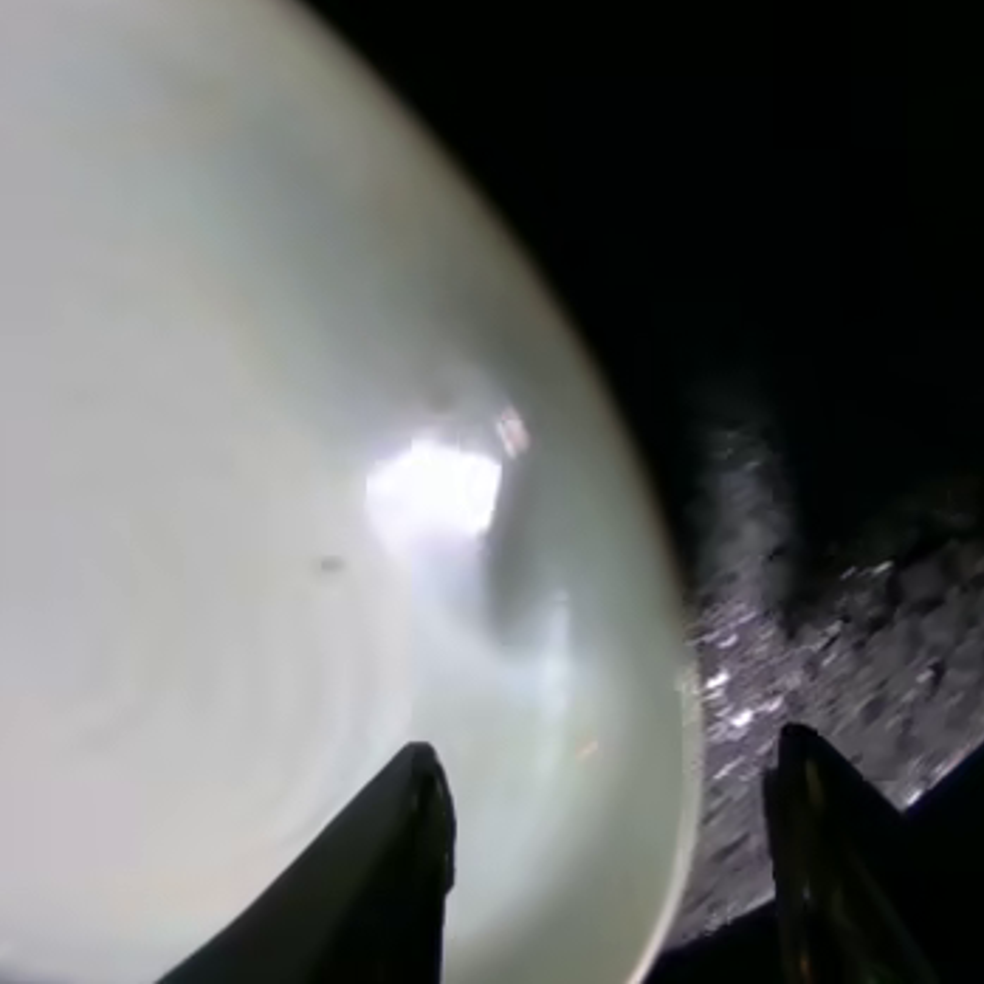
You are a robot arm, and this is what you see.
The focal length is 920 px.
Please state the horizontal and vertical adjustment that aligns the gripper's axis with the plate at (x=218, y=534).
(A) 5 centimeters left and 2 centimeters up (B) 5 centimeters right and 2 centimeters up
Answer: (A)
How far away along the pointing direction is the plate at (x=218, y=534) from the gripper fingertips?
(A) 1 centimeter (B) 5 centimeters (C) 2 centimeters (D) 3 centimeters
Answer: (D)
